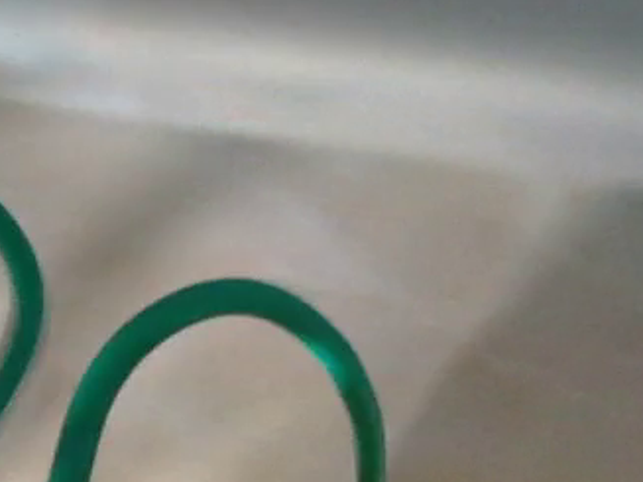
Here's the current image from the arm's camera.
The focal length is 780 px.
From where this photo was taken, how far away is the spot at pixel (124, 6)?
9.8 cm.

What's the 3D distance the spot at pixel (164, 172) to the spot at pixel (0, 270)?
2.5 cm

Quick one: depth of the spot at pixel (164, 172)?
Looks like 9.8 cm.

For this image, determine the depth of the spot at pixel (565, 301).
The camera is 9.7 cm from the spot at pixel (565, 301).

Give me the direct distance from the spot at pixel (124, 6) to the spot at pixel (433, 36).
Just about 3.9 cm.

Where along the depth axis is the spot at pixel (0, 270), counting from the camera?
Estimated at 9.7 cm.

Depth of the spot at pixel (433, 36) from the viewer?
Close to 9.7 cm.

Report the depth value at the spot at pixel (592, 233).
Roughly 9.8 cm from the viewpoint.

